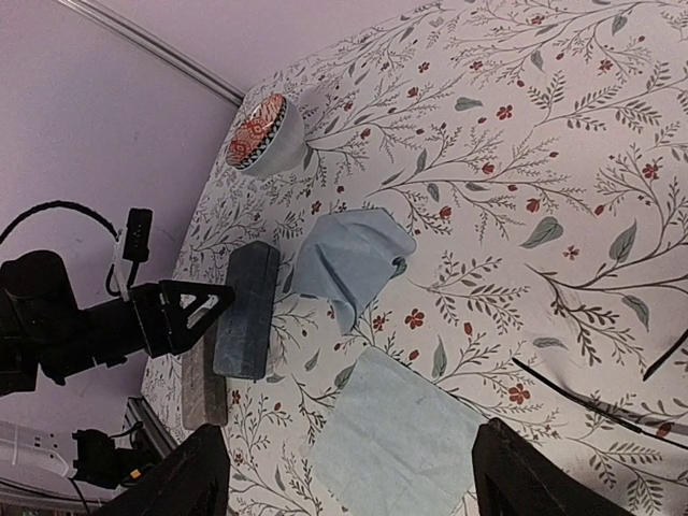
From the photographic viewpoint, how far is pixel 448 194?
30.8 centimetres

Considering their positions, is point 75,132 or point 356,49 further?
point 75,132

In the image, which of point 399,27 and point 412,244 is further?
point 399,27

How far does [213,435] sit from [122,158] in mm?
737

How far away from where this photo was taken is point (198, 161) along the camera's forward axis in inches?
29.94

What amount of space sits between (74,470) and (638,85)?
0.80 m

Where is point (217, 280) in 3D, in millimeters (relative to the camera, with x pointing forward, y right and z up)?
(536, -196, -37)

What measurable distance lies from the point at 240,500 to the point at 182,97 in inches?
30.60

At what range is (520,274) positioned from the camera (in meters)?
0.24

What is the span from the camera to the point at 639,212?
0.630ft

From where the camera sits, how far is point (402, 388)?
0.898 ft

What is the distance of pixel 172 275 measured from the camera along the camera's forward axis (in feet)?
2.43

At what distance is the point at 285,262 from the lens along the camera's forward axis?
433 mm

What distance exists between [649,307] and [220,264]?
21.07 inches

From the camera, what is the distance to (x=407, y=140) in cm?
36.4

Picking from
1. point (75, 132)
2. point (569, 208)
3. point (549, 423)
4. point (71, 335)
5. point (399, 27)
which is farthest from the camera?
point (75, 132)

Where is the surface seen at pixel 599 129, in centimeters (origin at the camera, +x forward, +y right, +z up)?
(22.7, 19.7, 9.8)

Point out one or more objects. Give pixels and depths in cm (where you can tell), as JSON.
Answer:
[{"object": "flat blue cloth", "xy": [398, 429], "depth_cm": 26.3}, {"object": "small patterned bowl", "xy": [261, 129]}]
